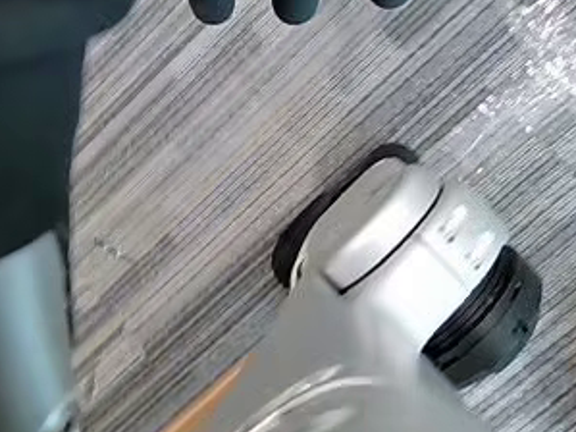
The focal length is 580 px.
<question>Need to know the nearer one: the point at 239,417 or the point at 60,188.</question>
<answer>the point at 60,188</answer>
<question>Okay, the point at 330,392 versus the point at 222,270: which one's closer to the camera?</question>
<answer>the point at 330,392</answer>
<question>How far from the camera would you say the point at 530,68 is?</question>
<answer>~57.1 centimeters</answer>
<question>Next, the distance between the point at 530,68 and the point at 60,188.</question>
<answer>~58.8 centimeters</answer>
